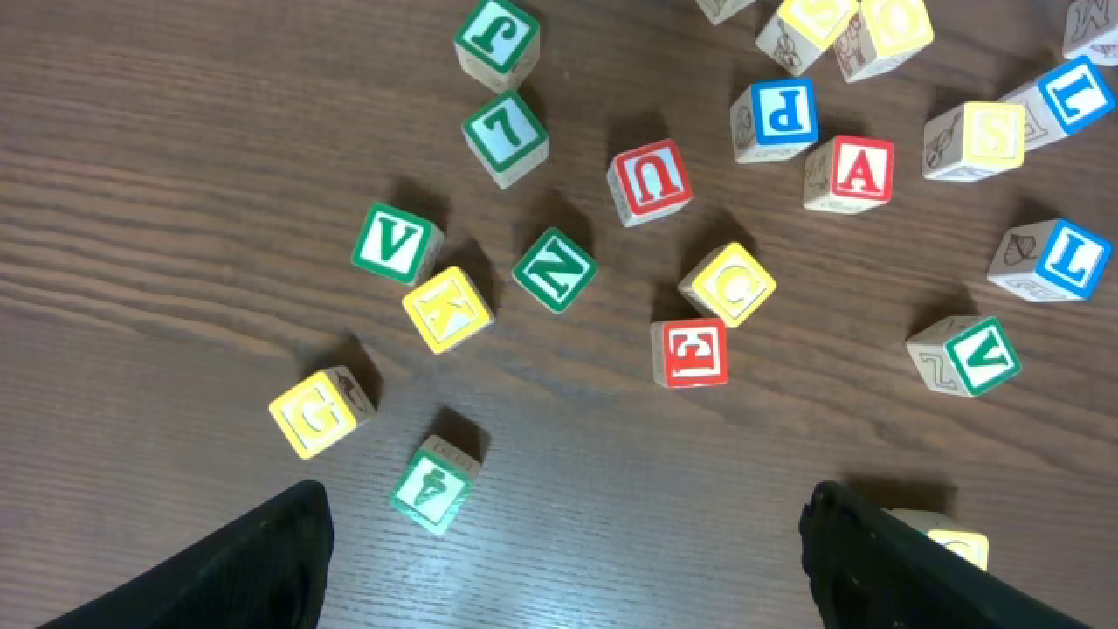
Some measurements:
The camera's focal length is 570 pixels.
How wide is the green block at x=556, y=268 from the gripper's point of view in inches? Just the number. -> 1.2
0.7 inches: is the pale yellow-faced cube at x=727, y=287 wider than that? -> Yep.
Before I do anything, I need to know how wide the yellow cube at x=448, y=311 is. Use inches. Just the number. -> 1.2
